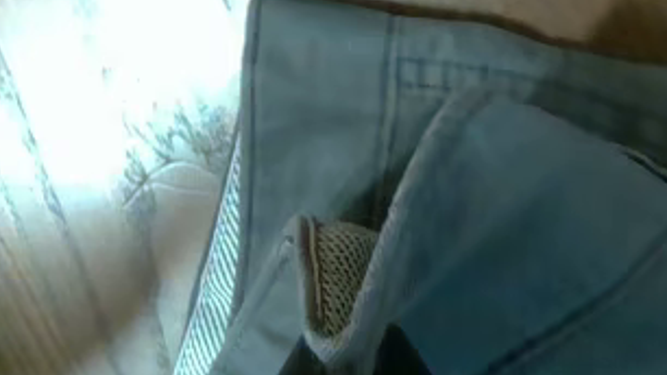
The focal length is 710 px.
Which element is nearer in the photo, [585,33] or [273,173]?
[585,33]

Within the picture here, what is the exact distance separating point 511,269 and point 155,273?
0.347ft

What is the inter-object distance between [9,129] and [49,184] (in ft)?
0.065

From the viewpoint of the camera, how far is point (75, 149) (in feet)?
0.695

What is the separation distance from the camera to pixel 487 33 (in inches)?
7.03

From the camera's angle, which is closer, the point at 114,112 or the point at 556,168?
the point at 556,168

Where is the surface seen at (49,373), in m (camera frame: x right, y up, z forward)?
(-0.092, -0.060, 0.239)

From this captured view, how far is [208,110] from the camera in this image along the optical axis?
20.1cm

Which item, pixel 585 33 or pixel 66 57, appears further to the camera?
pixel 66 57

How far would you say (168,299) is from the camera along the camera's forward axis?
0.222 m

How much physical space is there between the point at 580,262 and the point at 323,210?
6.9cm

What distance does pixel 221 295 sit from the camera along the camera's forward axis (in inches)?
8.48

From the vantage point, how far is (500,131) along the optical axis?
0.169 meters

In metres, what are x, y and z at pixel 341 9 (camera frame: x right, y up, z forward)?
(0.002, 0.047, 0.184)

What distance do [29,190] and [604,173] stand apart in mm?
166

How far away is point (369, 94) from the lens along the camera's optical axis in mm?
187

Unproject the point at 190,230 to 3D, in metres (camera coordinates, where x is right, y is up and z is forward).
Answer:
(-0.042, -0.012, 0.213)

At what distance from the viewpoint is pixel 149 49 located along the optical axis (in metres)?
0.198

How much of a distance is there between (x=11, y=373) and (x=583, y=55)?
0.204m

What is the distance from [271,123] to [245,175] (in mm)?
17

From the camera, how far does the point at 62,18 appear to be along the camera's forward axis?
0.200 metres
